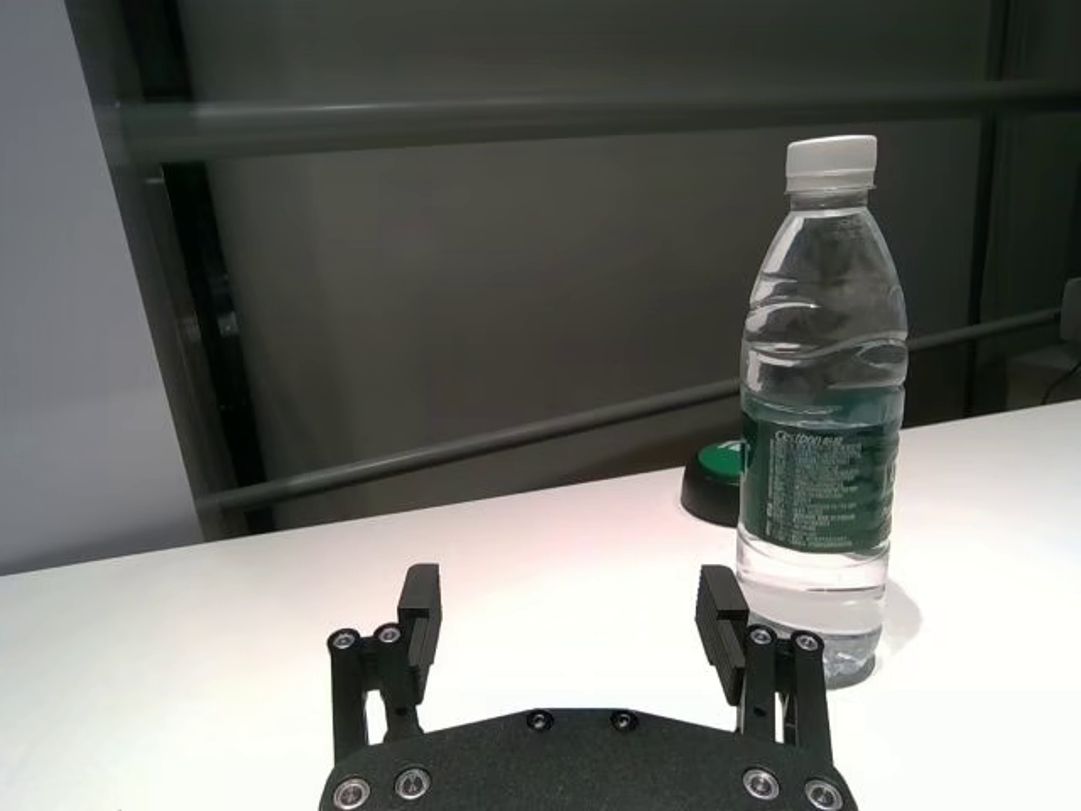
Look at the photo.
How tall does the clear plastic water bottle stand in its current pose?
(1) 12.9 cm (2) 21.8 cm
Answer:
(2)
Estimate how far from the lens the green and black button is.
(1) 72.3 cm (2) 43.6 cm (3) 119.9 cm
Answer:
(2)
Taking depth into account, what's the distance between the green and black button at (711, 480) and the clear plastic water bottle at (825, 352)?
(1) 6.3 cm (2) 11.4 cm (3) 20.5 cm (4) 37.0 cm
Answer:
(3)
